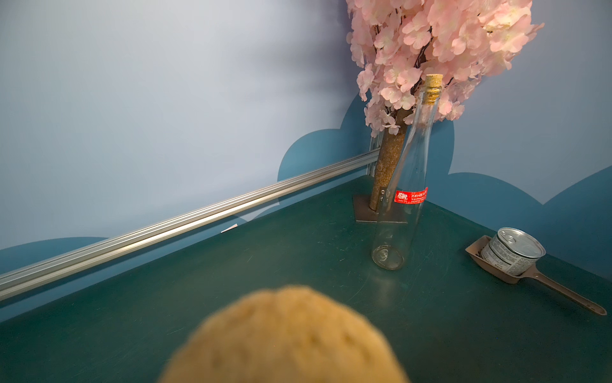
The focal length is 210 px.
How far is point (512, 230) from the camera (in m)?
0.45
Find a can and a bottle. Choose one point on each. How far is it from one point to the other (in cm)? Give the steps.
Can: pixel (513, 250), depth ≈ 41.2 cm
Bottle: pixel (404, 197), depth ≈ 37.8 cm
Gap in the image plane ≈ 24.5 cm
Depth gap = 41.2 − 37.8 = 3.4 cm
Straight-line distance = √(gap in the image plane² + depth gap²) = √(24.5² + 3.4²) = 24.7 cm
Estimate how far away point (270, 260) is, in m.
0.49
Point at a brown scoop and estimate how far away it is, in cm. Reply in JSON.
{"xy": [532, 273], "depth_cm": 42.2}
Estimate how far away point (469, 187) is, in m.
0.63
